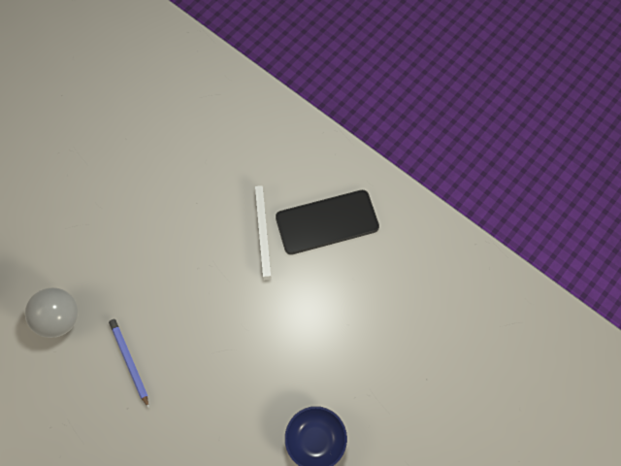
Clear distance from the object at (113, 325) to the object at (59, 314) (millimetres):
41 millimeters
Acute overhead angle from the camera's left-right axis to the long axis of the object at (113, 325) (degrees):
63 degrees
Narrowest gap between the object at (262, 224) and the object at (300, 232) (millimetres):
14 millimeters
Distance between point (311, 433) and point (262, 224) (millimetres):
295 millimeters
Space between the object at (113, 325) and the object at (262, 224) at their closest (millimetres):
206 millimeters
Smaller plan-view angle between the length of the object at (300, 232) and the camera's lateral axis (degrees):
16 degrees
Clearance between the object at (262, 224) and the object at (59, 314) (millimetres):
252 millimeters
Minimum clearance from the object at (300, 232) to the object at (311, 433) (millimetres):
217 millimeters
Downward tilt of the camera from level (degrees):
70 degrees
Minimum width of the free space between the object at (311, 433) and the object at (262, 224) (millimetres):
186 millimeters
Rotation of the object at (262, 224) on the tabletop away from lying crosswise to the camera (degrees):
84 degrees
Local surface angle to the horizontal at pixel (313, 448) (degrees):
0 degrees
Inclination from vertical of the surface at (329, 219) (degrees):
90 degrees
